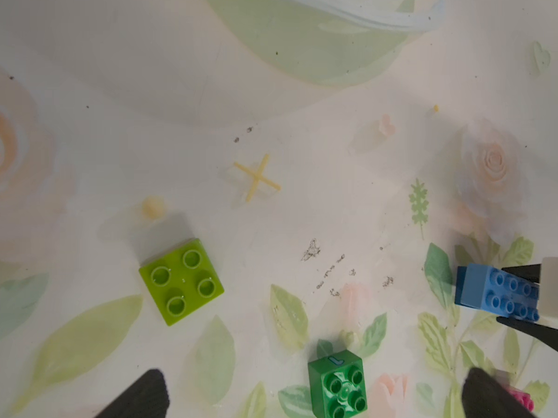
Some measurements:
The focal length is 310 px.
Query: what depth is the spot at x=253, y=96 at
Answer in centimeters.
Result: About 21.3 cm
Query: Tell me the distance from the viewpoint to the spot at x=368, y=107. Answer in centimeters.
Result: About 24.4 cm
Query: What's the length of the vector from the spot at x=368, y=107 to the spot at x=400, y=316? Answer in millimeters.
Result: About 159 mm
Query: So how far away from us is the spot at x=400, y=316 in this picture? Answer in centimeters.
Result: About 23.9 cm
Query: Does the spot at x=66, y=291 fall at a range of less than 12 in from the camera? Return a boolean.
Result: True
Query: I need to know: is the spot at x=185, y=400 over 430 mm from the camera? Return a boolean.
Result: False
